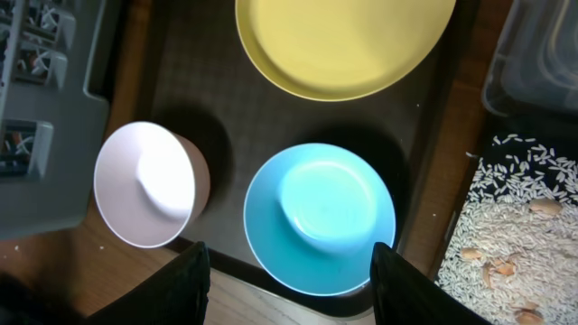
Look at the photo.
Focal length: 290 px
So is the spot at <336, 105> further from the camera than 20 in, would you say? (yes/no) no
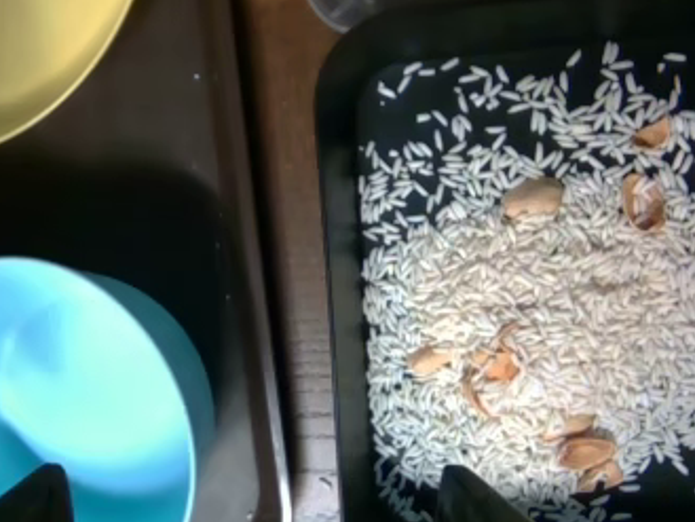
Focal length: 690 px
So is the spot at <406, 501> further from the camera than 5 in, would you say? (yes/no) yes
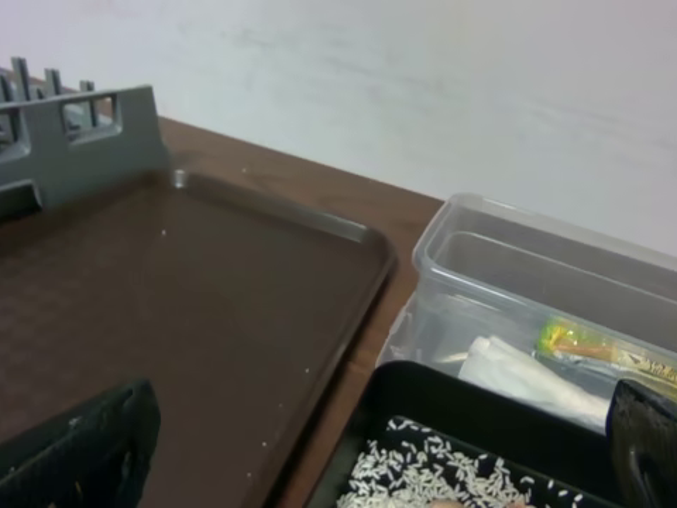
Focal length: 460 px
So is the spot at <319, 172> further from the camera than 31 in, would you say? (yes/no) no
